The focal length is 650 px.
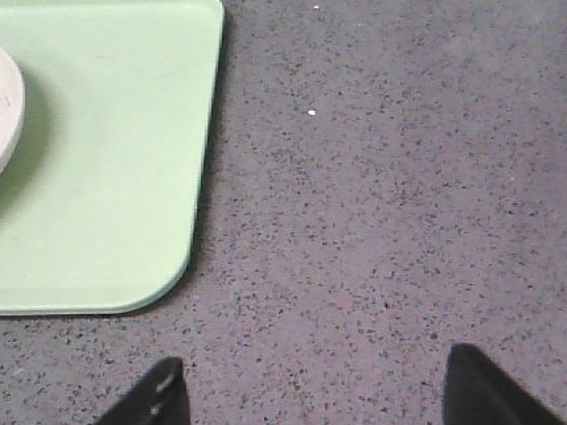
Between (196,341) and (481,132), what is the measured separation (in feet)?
0.674

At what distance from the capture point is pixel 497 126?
0.385m

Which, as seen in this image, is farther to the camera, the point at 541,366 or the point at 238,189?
the point at 238,189

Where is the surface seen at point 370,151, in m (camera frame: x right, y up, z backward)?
(0.051, 0.036, -0.381)

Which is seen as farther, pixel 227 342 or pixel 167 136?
pixel 167 136

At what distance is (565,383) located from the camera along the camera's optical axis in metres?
0.283

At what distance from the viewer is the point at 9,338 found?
1.057ft

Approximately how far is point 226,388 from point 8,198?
0.175 m

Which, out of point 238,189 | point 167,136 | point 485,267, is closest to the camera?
point 485,267

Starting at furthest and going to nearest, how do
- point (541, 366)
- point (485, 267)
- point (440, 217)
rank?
point (440, 217) > point (485, 267) > point (541, 366)

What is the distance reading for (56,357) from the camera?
0.314 metres

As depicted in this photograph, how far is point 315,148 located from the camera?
386 millimetres

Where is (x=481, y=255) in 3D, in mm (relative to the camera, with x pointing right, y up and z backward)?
(101, -22, -329)

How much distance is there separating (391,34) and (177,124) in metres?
0.161

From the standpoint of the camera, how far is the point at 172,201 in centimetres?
36.3

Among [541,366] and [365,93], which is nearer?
[541,366]

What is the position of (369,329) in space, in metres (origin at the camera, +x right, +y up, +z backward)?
(0.041, -0.056, -0.309)

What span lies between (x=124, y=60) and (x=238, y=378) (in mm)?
247

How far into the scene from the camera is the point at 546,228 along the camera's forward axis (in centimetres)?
33.6

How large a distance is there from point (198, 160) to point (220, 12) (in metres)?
0.140

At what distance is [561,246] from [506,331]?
0.060 meters

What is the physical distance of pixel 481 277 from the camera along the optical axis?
321 mm

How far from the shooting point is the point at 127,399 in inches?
3.81
